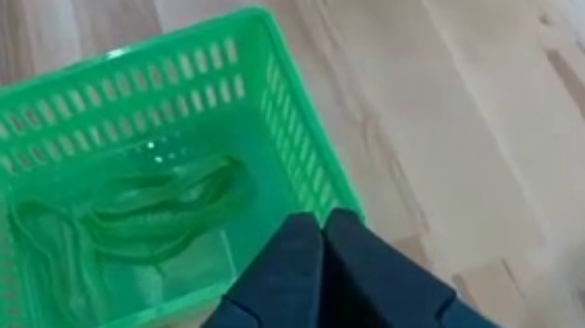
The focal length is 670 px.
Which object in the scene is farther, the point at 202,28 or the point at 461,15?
the point at 461,15

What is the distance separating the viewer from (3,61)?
344 mm

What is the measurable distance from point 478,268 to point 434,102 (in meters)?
0.082

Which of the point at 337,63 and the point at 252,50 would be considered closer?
the point at 252,50

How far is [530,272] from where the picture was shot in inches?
11.46

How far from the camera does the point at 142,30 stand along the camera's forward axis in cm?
35.0

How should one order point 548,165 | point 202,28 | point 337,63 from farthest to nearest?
point 337,63 > point 548,165 > point 202,28

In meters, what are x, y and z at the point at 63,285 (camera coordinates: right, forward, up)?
(-0.098, 0.288, -0.052)

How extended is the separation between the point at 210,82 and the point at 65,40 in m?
0.098

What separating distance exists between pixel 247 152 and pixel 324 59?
66 millimetres

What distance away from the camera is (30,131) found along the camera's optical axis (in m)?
0.289

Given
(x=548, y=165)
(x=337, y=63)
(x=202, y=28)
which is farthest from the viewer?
(x=337, y=63)

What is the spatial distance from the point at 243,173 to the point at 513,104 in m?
0.133

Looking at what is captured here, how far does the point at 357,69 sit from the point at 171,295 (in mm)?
142

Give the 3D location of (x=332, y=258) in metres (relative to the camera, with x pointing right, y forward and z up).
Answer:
(0.005, 0.087, -0.012)

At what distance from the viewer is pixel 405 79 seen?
0.333 meters

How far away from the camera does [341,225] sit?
3.83 inches

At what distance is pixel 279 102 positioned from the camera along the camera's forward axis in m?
0.291

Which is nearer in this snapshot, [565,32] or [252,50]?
[252,50]

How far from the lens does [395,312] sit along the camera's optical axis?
72 mm

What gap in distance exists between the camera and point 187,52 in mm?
287

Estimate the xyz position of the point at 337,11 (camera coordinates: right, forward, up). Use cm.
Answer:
(2.3, 35.2, 8.0)
